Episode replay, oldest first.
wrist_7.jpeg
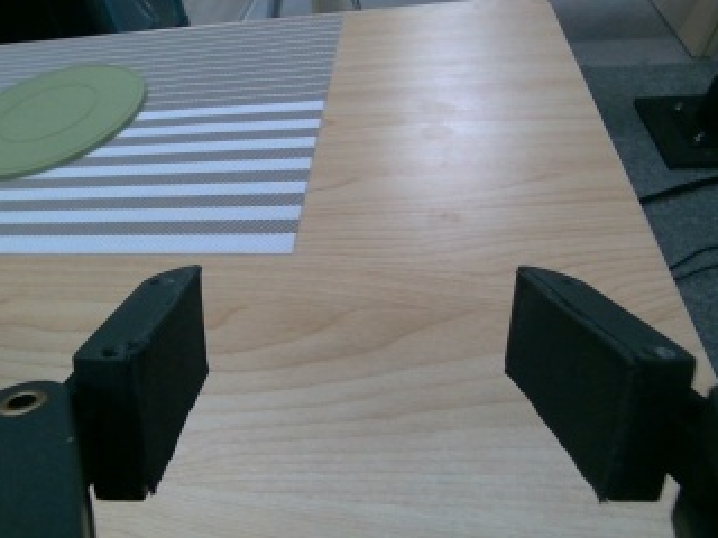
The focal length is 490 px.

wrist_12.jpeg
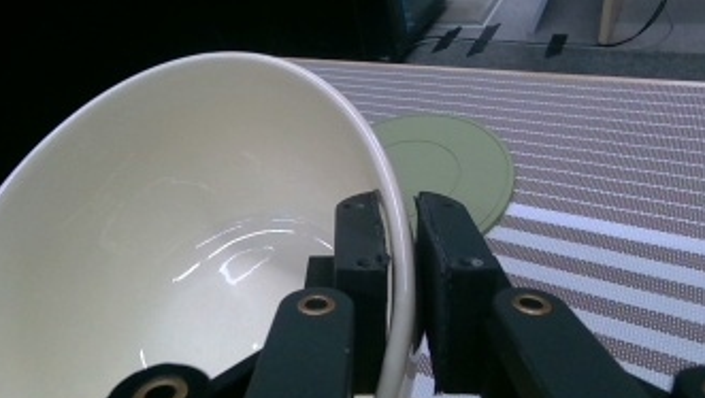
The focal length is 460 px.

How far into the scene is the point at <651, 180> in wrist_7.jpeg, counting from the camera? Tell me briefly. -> 124.0 centimeters, roughly.
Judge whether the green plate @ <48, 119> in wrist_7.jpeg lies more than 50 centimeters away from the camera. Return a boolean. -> False
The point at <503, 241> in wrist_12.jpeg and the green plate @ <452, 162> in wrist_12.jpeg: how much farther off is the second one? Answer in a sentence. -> The green plate @ <452, 162> in wrist_12.jpeg sits 5.7 centimeters further back.
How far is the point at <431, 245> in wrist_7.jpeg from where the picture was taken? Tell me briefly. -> Roughly 25.5 centimeters.
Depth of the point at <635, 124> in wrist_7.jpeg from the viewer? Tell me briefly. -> Maybe 138.3 centimeters.
